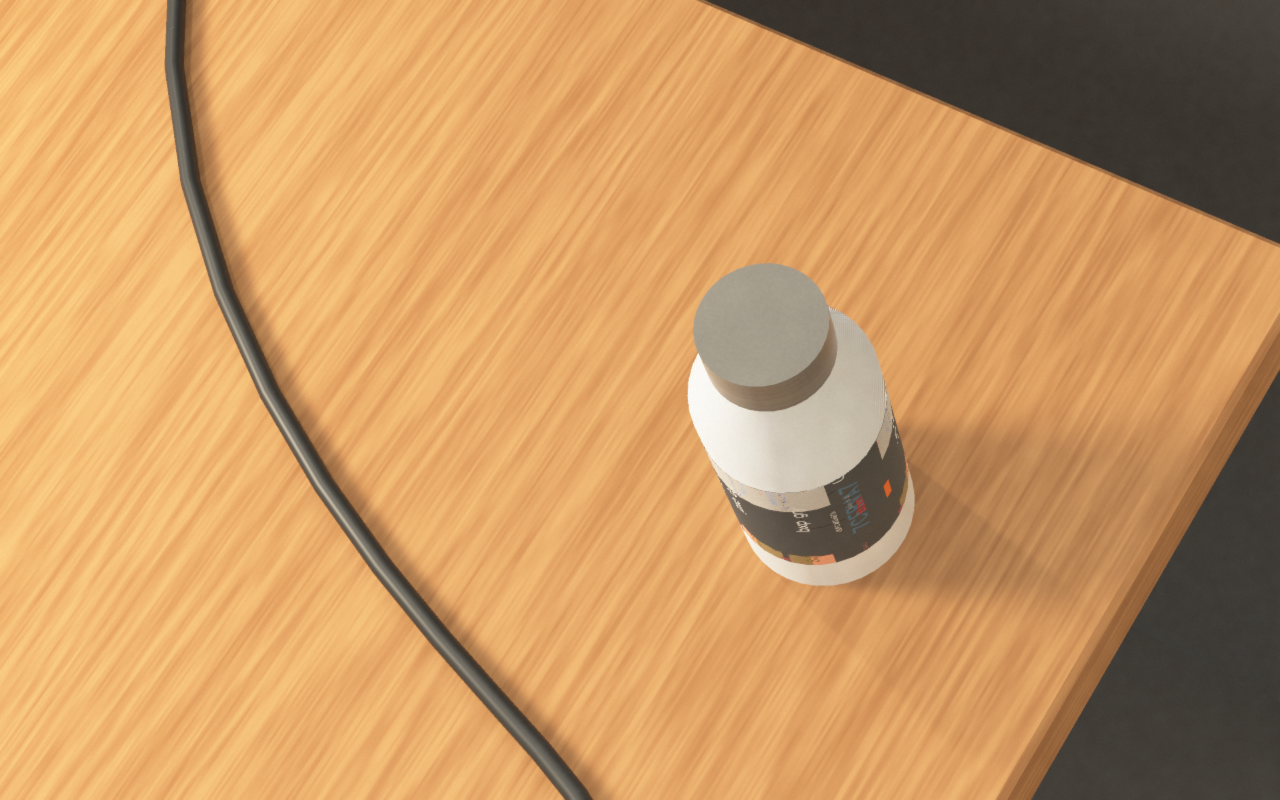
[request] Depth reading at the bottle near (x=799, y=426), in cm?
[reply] 52.2 cm
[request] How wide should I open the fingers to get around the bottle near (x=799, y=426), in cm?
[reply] 4.3 cm
